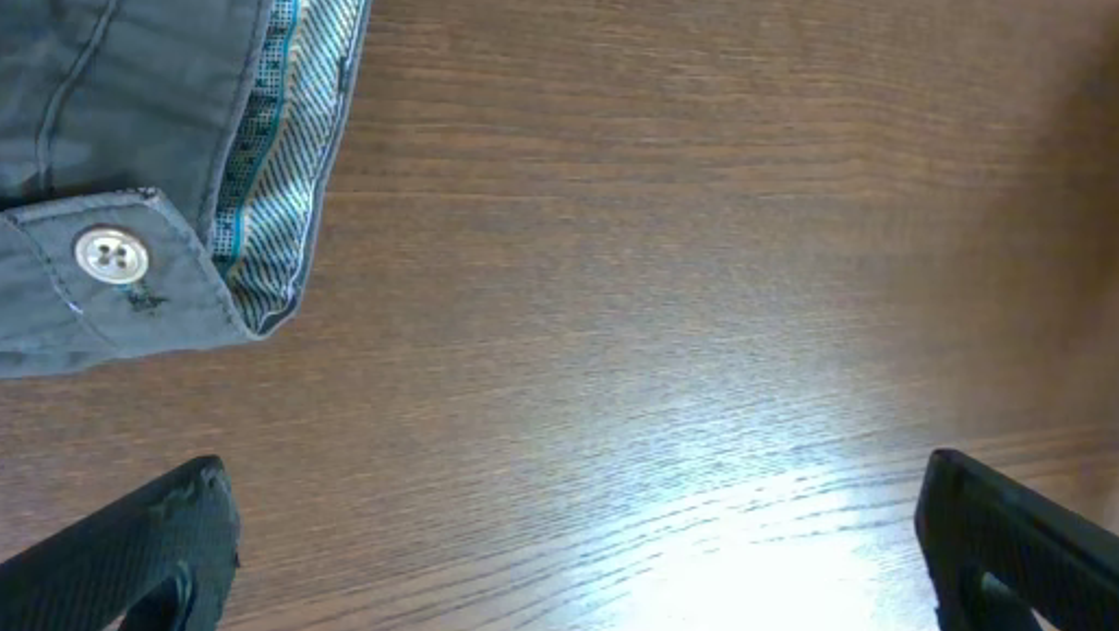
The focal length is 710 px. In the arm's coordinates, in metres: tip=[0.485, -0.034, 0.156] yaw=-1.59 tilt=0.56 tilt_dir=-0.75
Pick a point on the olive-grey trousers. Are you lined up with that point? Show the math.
Olive-grey trousers: pixel (57, 88)
Where the gripper would land: (395, 313)
Offset right in the image ≈ -0.084 m
Offset up in the image ≈ 0.064 m
Image right, in the arm's axes = (cos(yaw), sin(yaw)) = (cos(-1.59), sin(-1.59)) = (-0.019, -1.000)
Image up, in the arm's axes = (-sin(yaw), cos(yaw)) = (1.000, -0.019)
Move = offset right × image right + offset up × image up = -0.084 × (-0.019, -1.000) + 0.064 × (1.000, -0.019) = (0.066, 0.083) m
Target = tip + move = (0.485, -0.034) + (0.066, 0.083) = (0.551, 0.049) m
Length of the move = √(0.066² + 0.083²) = 0.106 m
Lined up (within 0.02 m)? 0.106 ≥ 0.02, so no
